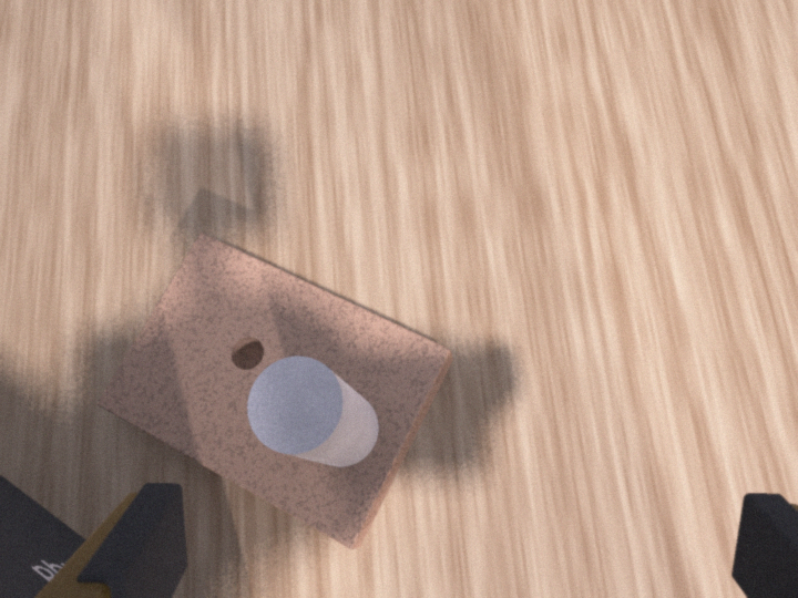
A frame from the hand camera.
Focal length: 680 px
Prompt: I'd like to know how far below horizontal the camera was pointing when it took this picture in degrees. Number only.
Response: 72

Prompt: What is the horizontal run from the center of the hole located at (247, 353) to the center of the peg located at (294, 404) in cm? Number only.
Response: 4.2

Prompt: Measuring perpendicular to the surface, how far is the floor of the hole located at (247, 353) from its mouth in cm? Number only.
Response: 0.9

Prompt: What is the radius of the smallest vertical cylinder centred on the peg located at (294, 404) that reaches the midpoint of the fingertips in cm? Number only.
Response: 4.9

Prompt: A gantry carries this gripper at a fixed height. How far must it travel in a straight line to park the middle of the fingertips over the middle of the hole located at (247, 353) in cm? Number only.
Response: 9.1

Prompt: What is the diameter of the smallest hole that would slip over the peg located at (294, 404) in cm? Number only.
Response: 2.4

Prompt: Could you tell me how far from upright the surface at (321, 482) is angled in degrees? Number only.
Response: 90

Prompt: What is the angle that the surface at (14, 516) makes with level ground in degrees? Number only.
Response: 90

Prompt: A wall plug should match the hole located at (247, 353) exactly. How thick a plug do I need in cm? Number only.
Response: 1.1

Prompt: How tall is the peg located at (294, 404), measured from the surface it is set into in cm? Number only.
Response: 5.6

